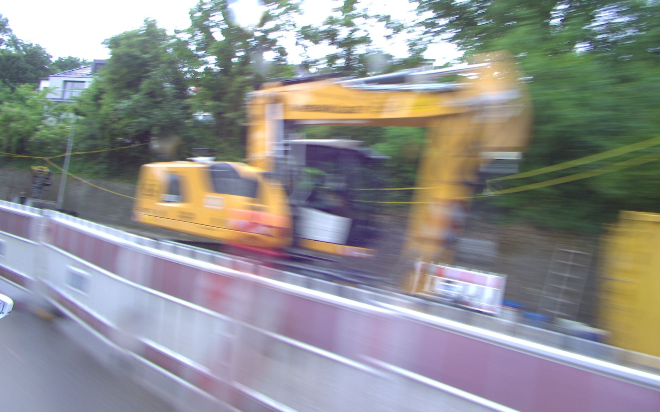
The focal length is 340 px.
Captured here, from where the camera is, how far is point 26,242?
4.02m

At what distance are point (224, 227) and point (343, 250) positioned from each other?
6.19ft

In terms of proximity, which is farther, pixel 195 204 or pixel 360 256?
pixel 360 256

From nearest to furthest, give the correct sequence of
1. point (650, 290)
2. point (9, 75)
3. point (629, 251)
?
point (650, 290), point (629, 251), point (9, 75)

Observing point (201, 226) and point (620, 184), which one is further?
point (620, 184)

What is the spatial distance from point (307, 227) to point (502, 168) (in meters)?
3.16

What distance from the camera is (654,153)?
6611 mm

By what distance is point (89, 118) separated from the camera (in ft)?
50.9

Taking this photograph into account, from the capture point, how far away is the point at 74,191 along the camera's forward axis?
1686 cm

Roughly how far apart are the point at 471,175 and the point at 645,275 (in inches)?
135

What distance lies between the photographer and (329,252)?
5506mm

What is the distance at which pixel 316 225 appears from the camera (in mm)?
5740

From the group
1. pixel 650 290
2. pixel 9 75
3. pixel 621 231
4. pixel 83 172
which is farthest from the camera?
pixel 9 75

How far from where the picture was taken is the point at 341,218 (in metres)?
5.47

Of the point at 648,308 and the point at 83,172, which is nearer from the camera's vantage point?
the point at 648,308

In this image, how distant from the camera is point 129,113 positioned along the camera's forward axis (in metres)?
13.5

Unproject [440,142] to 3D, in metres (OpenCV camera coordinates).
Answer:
(1.31, -0.84, 4.09)

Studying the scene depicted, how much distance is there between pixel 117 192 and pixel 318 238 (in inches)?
560

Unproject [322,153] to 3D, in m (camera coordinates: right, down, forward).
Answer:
(-0.15, -1.01, 5.79)

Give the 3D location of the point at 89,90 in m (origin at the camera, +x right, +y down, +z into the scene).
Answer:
(-12.00, -5.99, 16.84)

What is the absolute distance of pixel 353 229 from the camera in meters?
5.89

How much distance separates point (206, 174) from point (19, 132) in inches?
754

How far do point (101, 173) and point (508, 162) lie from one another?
17.9 m
